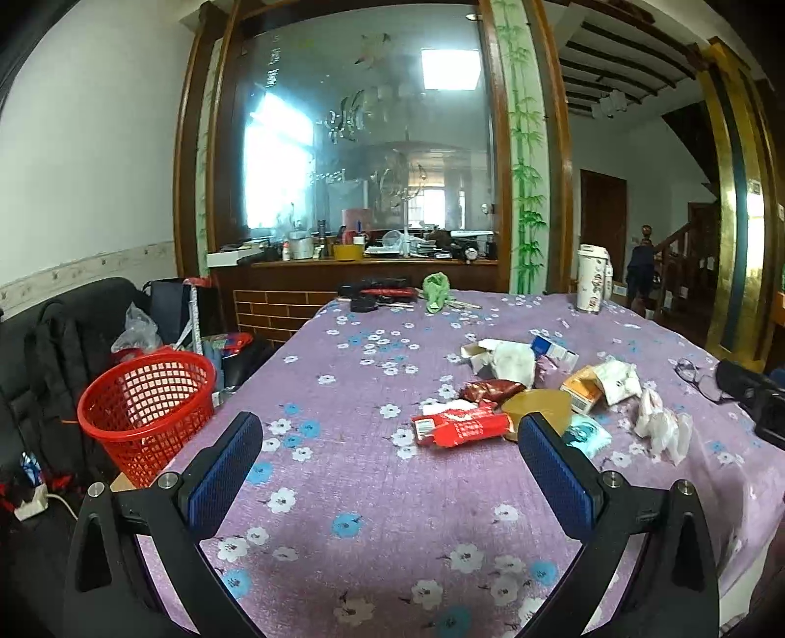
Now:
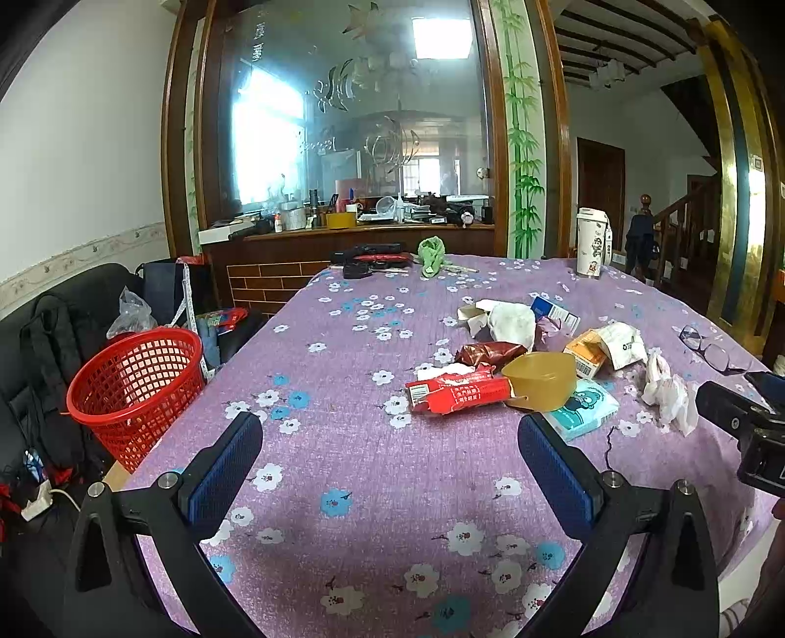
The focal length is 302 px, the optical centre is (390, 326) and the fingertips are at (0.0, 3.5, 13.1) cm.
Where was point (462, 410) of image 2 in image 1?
[464, 443]
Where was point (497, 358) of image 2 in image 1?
[498, 396]
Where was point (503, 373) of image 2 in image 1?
[503, 409]
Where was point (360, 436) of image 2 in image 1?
[368, 464]
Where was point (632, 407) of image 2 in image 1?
[625, 439]
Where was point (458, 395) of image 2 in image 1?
[461, 430]
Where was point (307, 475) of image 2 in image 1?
[319, 499]
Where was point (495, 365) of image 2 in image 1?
[496, 402]
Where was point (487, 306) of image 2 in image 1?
[490, 345]
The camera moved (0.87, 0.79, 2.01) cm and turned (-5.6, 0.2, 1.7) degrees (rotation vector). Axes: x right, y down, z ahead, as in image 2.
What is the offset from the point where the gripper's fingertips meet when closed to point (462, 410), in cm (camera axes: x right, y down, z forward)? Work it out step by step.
In image 1: (464, 443)
Lens distortion: small
Corrected for the turn = (464, 443) rotated by (5.6, -0.2, -1.7) degrees = (463, 408)
Shift in y = 408 − 410 = -2 px, too small to triangulate
Depth by eye ≈ 25.8 cm
Right of the camera ≈ 6.4 cm
Down from the camera ≈ 7.5 cm
Offset = (right, down, depth) − fingertips = (6.4, 7.5, 25.8) − (0.0, 3.5, 13.1) = (6.4, 4.0, 12.7) cm
Between the fingers? no
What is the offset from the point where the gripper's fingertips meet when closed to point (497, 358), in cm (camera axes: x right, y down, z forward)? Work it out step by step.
In image 1: (498, 396)
Lens distortion: small
Corrected for the turn = (498, 396) rotated by (5.6, -0.2, -1.7) degrees = (497, 362)
Shift in y = 362 − 358 = 4 px, too small to triangulate
Depth by eye ≈ 27.9 cm
Right of the camera ≈ 10.4 cm
Down from the camera ≈ 3.2 cm
Offset = (right, down, depth) − fingertips = (10.4, 3.2, 27.9) − (0.0, 3.5, 13.1) = (10.4, -0.3, 14.8) cm
Between the fingers? no
